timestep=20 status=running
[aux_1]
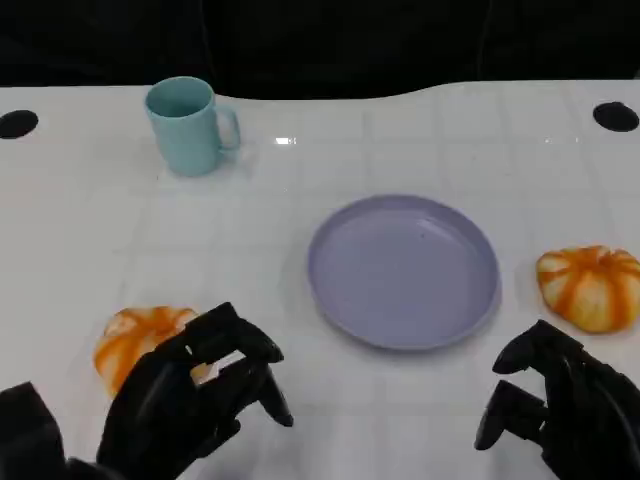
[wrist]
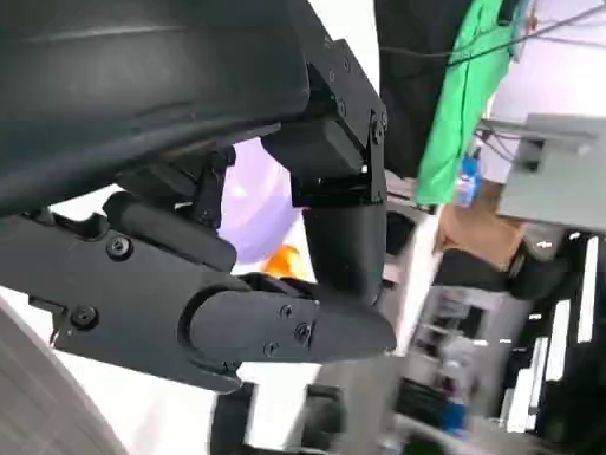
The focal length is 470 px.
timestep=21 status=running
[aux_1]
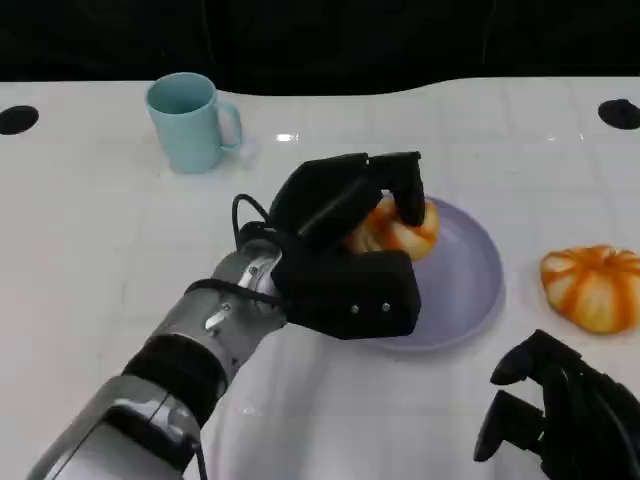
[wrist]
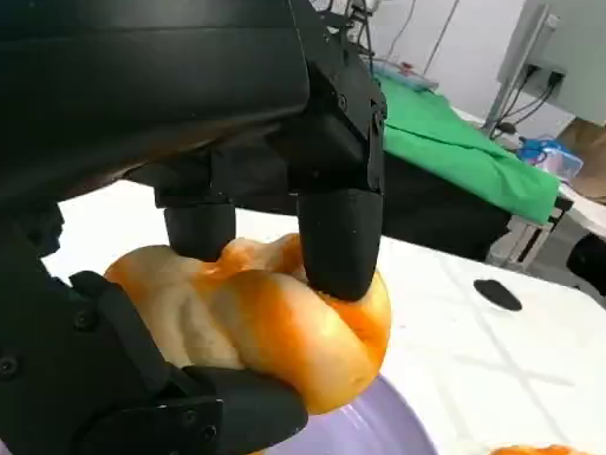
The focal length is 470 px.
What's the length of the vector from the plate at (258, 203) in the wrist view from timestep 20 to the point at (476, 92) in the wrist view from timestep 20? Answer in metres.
Roughly 0.8 m.
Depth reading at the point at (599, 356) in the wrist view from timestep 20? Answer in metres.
Around 4.1 m.
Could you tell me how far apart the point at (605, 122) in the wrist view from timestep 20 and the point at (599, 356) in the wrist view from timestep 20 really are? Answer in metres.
approx 3.5 m
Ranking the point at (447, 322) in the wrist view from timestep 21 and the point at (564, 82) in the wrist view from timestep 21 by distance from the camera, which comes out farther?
It would be the point at (564, 82) in the wrist view from timestep 21.
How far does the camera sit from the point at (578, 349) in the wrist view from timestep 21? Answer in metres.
The camera is 0.5 m from the point at (578, 349) in the wrist view from timestep 21.
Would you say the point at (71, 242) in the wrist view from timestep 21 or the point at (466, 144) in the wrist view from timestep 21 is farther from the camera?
The more distant is the point at (466, 144) in the wrist view from timestep 21.
